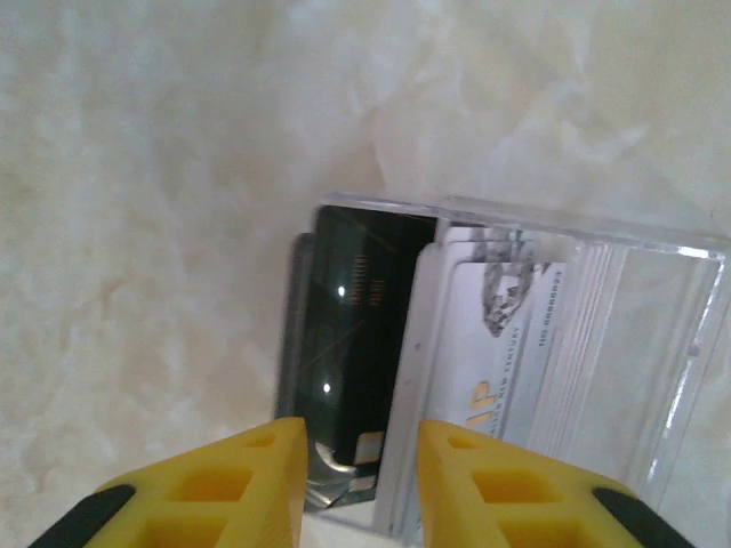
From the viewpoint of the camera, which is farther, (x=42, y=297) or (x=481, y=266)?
(x=42, y=297)

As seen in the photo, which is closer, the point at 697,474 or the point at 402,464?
the point at 402,464

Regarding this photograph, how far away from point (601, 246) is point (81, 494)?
0.338 m

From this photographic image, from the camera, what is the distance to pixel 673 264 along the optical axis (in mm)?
146

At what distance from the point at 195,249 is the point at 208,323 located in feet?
0.125

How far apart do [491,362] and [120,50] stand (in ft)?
0.751

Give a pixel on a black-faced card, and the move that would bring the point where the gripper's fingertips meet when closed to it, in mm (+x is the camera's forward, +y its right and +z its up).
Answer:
[354, 320], offset (32, -2, 22)

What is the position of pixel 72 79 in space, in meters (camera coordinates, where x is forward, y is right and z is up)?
(0.238, -0.153, 0.106)

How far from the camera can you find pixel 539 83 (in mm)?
154

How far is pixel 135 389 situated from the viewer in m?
0.257

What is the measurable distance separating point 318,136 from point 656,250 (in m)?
0.133

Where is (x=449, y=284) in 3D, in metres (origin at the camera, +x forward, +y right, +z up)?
(0.111, 0.023, -0.002)

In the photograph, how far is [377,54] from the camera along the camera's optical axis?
0.570 ft

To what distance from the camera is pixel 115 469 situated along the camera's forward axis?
275 mm

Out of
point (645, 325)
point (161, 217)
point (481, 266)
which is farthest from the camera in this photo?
point (161, 217)

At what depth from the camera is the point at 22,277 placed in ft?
0.924

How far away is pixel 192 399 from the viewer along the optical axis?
0.789 feet

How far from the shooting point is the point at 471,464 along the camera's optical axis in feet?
0.233
